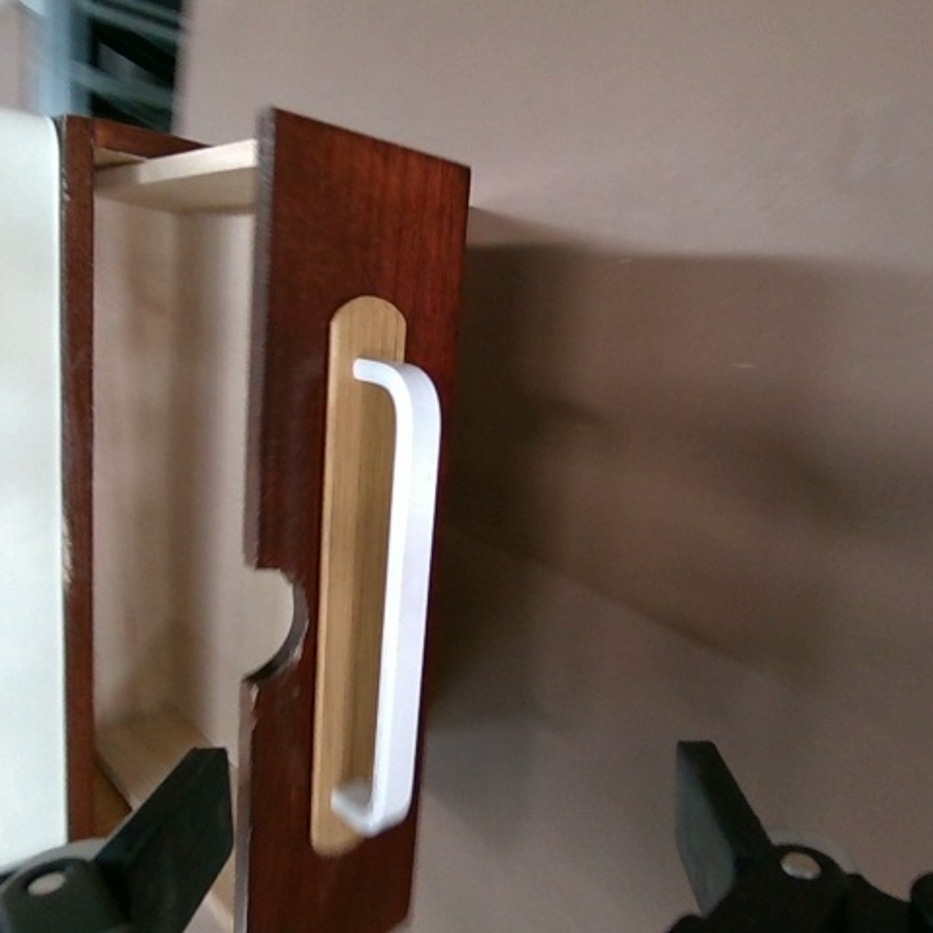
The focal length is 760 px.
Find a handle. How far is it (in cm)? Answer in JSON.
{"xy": [374, 805], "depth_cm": 23.8}
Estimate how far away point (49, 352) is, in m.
0.311
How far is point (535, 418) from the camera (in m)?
0.396
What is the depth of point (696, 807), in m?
0.129
